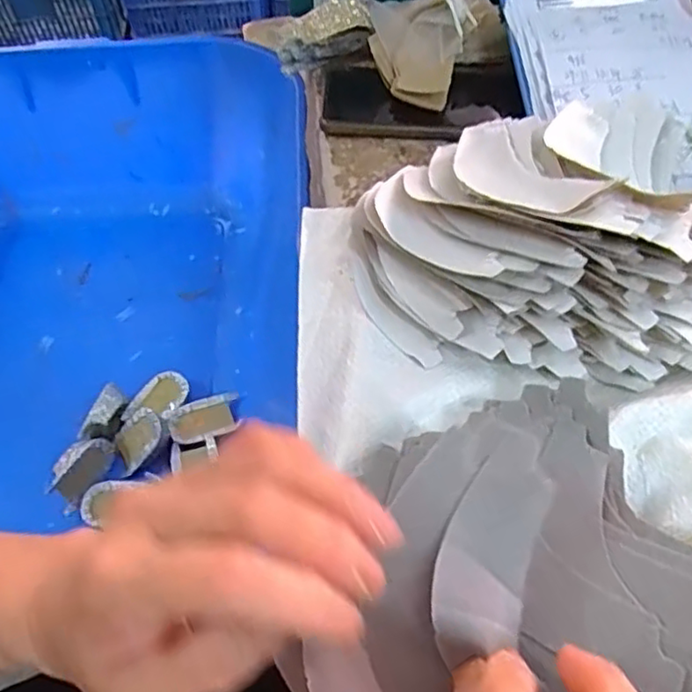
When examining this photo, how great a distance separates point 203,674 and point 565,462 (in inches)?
7.14

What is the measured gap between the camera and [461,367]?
0.35m

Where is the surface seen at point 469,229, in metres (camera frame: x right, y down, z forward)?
(0.066, -0.061, 0.338)

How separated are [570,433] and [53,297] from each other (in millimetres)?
637

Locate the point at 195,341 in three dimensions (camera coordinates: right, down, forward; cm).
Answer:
(-16.1, -0.5, 69.2)

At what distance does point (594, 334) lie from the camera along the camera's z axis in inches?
13.76

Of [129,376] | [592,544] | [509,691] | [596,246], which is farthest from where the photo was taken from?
[129,376]

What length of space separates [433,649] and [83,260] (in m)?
0.67

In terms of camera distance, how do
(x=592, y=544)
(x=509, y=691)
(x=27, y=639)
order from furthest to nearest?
(x=592, y=544)
(x=27, y=639)
(x=509, y=691)

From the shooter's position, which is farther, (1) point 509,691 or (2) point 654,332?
(2) point 654,332

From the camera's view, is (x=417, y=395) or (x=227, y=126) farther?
(x=227, y=126)

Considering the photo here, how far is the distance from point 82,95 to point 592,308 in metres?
0.64

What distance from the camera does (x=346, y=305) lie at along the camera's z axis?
1.247 ft

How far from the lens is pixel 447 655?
226 mm

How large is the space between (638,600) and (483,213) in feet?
0.62

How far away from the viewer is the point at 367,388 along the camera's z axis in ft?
1.12

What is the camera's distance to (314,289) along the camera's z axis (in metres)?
0.40

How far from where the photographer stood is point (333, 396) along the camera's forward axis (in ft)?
1.14

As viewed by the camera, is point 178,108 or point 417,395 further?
point 178,108

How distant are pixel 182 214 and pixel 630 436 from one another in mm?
618

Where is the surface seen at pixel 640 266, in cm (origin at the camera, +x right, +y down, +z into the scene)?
(14.7, -3.9, 31.8)

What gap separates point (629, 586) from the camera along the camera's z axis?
254 millimetres

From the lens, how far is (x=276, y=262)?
2.309ft
